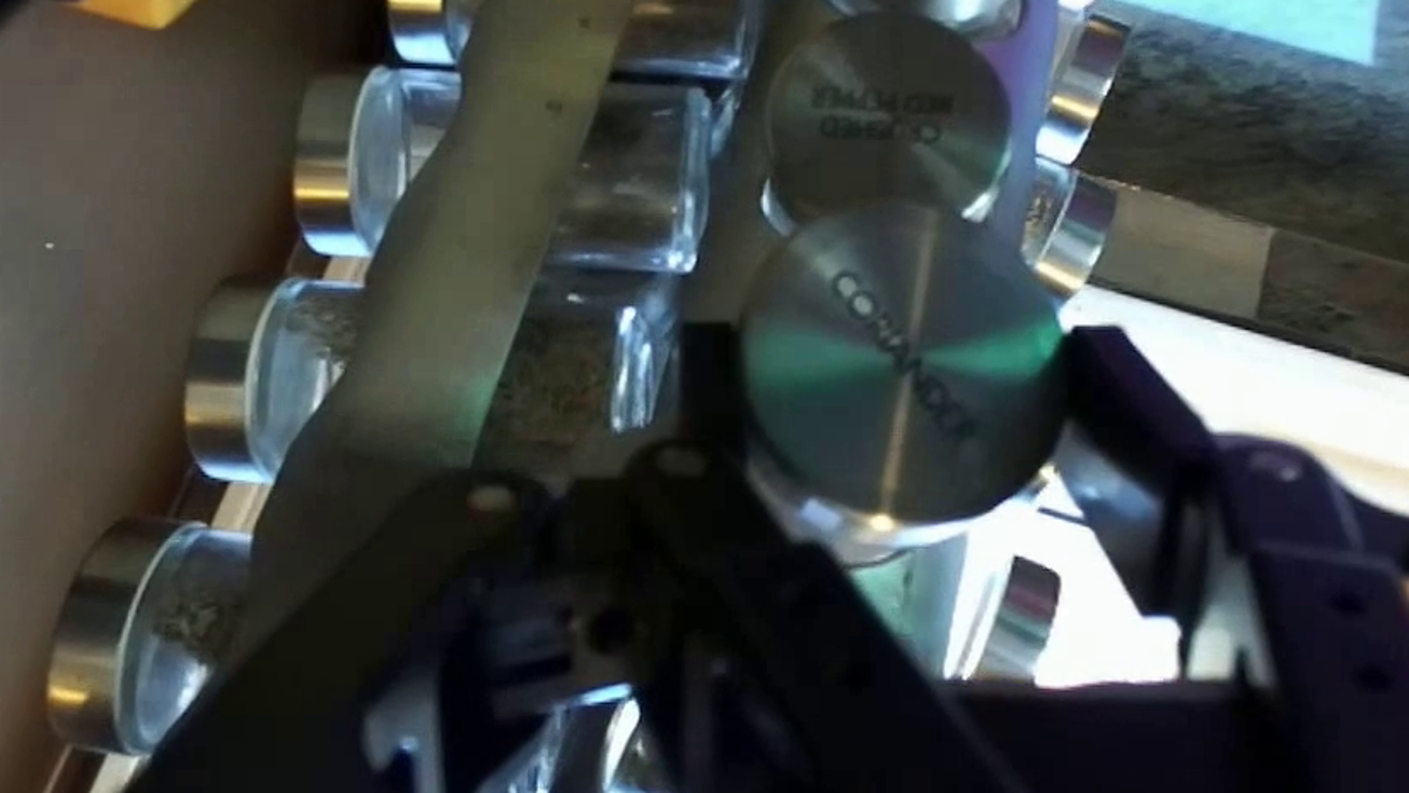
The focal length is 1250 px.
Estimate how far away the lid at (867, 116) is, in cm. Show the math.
Actual size ≈ 3.4 cm
Edge pixels: (764, 119), (1010, 114)
Size in the image = √((1010 - 764)² + (119 - 114)²) = 246 px
Depth = focal length · actual size / size in the image = 1250 · 3.4 / 246 = 17.3 cm
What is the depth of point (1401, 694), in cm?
8.7
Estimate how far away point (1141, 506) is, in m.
0.14
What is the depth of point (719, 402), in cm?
14.1
